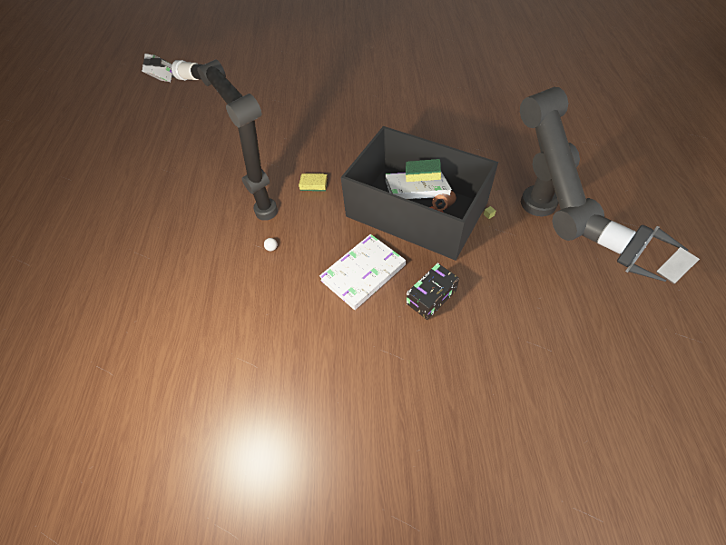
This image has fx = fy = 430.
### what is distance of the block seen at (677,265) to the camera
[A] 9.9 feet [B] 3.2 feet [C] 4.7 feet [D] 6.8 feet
B

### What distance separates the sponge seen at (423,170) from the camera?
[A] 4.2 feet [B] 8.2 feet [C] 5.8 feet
A

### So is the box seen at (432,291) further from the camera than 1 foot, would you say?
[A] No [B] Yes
B

